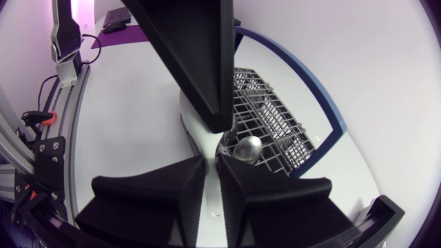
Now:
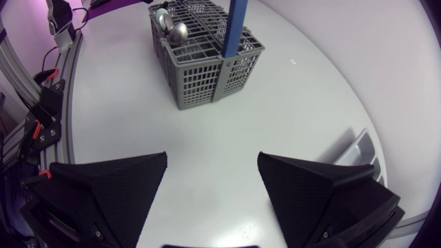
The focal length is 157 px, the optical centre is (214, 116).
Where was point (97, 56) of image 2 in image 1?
[107, 107]
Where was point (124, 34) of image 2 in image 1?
[141, 82]
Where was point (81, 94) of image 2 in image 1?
[87, 160]
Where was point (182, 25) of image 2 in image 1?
[257, 136]
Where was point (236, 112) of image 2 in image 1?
hidden
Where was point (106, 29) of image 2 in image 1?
[119, 68]
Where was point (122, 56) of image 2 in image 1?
[140, 117]
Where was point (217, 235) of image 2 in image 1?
out of view
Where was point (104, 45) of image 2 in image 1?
[116, 92]
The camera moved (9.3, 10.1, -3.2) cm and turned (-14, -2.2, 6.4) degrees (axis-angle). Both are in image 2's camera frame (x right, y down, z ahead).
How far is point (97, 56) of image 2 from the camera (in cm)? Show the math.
In image 1: (107, 107)
Lens distortion: too large to triangulate
Depth ≈ 32.7 cm
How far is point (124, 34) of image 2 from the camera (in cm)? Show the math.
In image 1: (141, 82)
Lens distortion: too large to triangulate
Depth ≈ 38.4 cm
